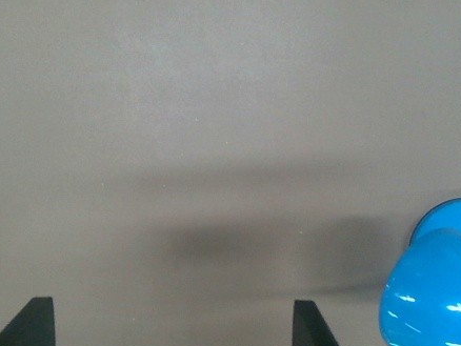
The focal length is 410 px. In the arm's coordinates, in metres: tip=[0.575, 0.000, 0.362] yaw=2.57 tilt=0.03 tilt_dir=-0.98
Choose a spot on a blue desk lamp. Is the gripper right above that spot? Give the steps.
Blue desk lamp: at (453, 310)
Where the gripper would land: (201, 178)
Offset right in the image ≈ 0.185 m
Offset up in the image ≈ -0.064 m
Image right, in the arm's axes = (cos(yaw), sin(yaw)) = (cos(2.57), sin(2.57)) = (-0.841, 0.541)
Image up, in the arm's axes = (-sin(yaw), cos(yaw)) = (-0.541, -0.841)
Move = offset right * image right + offset up * image up = 0.185 * (-0.841, 0.541) + (-0.064) * (-0.541, -0.841) = (-0.121, 0.154) m
New position = tip + move = (0.575, 0.000) + (-0.121, 0.154) = (0.454, 0.154) m
Length of the move = sqrt((-0.121)^2 + 0.154^2) = 0.196 m
Lined up (within 0.02 m)? 0.196 >= 0.02, so no
